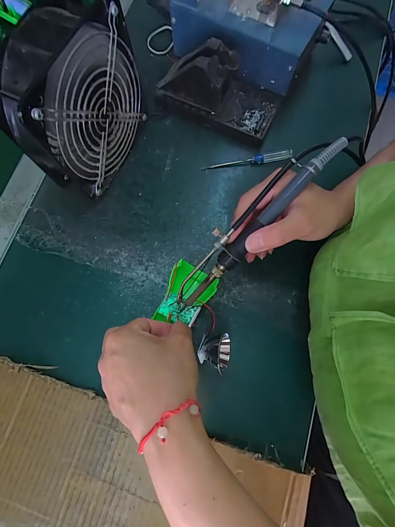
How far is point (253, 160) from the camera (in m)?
0.34
